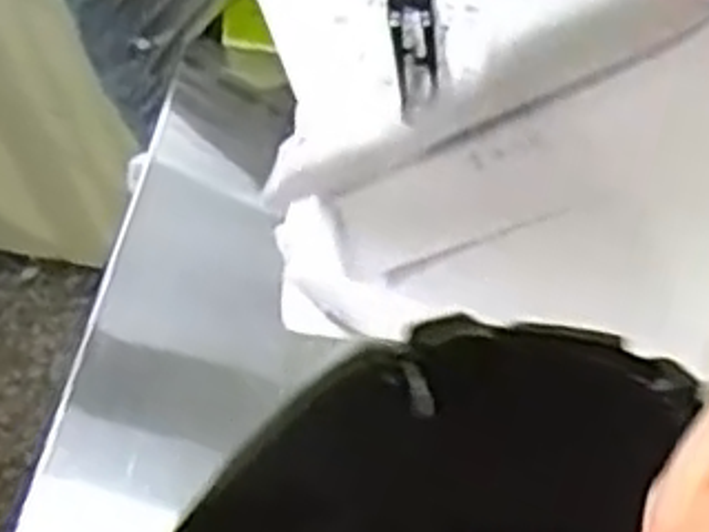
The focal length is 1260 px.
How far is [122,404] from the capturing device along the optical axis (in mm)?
661

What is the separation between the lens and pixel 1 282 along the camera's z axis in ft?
5.338

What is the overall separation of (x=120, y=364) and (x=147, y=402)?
0.085 ft

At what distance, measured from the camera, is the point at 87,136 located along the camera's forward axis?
1.366m

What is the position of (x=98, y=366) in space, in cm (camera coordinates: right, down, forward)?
(-12.6, 5.1, 65.0)

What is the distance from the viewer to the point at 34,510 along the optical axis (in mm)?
616

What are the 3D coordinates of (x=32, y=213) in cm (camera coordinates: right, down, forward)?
(-34.9, -5.6, 143.9)

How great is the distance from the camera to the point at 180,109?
0.739m

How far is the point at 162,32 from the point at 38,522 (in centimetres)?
28.8

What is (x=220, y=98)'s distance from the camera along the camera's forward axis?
74.8 cm

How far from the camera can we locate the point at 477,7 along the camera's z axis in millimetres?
616

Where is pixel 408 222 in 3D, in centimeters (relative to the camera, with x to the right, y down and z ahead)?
(2.5, -1.9, 56.3)

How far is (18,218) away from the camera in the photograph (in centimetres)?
145.0

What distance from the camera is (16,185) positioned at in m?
1.405
